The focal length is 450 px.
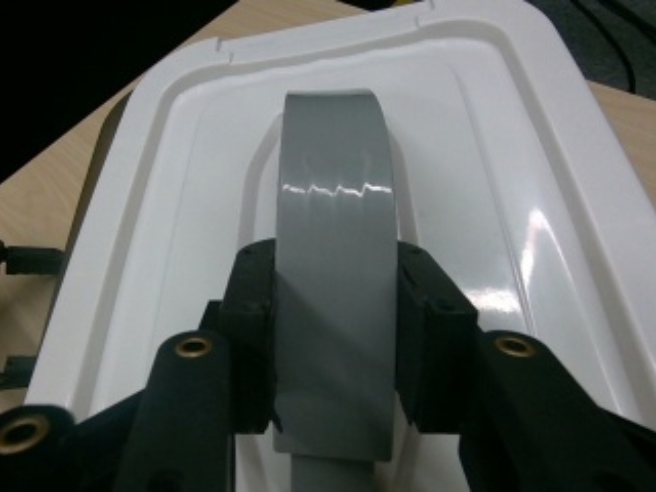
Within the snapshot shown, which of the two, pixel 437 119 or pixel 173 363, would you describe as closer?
pixel 173 363

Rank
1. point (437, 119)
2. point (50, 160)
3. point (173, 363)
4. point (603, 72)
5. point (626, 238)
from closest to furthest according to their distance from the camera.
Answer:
point (173, 363) → point (626, 238) → point (437, 119) → point (50, 160) → point (603, 72)

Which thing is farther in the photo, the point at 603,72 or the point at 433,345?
the point at 603,72

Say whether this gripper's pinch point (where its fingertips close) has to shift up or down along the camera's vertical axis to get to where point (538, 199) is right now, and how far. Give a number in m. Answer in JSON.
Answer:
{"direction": "up", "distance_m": 0.019}

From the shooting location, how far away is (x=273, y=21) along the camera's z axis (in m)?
0.46

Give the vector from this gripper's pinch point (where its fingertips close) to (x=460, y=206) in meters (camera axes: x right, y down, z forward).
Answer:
(0.039, -0.018, 0.019)

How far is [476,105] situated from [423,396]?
119 mm

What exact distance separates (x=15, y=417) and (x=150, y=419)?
0.02 meters

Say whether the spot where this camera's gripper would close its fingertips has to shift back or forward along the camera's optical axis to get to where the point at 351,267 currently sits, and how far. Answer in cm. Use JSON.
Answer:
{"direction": "back", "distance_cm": 3.0}

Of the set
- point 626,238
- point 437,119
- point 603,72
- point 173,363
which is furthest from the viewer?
point 603,72

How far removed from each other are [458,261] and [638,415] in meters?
0.05

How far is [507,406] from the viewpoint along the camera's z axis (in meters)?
0.06

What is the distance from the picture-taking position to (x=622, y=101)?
34.6 cm

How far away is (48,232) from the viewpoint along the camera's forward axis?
1.137 ft

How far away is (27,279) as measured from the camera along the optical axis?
12.72 inches

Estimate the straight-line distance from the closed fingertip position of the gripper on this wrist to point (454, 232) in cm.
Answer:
3.9

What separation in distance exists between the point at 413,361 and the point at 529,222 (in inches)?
2.53

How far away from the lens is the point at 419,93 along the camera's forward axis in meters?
0.17

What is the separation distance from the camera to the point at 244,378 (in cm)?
7.1

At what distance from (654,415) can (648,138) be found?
1.005ft

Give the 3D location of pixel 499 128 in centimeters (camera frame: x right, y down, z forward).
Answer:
(5.5, -3.8, 14.9)

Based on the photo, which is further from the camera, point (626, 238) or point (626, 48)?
point (626, 48)

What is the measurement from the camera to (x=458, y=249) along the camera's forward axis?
0.12 m

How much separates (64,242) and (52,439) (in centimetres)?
33.6

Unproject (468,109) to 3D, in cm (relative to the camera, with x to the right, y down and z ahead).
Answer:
(4.9, -4.8, 16.1)

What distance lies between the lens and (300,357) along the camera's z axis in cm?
8.2

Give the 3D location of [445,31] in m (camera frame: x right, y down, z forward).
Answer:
(0.046, -0.084, 0.179)
